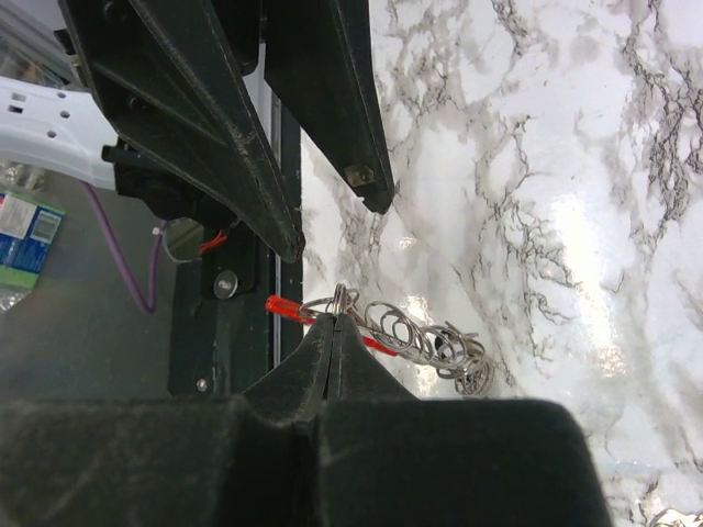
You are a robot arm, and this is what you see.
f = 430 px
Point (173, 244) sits 0.499 metres from the camera.
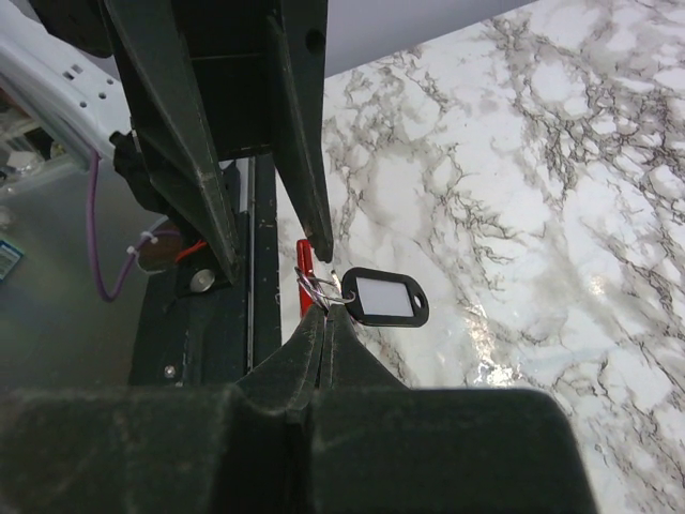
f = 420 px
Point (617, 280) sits 0.327 metres from the camera.
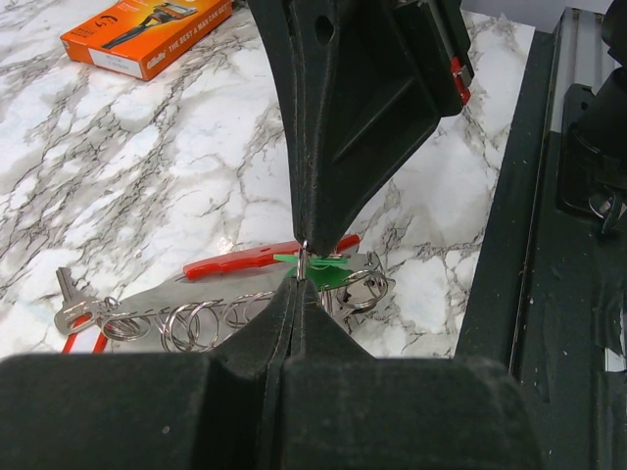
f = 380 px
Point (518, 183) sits 0.329 metres from the camera.
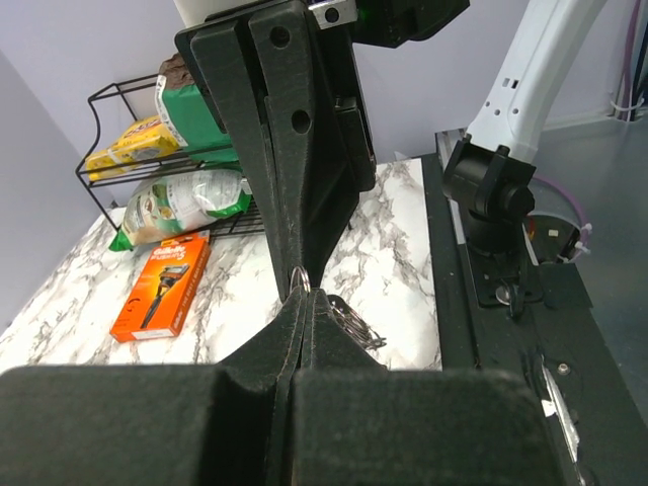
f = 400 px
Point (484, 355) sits 0.416 metres from the camera.
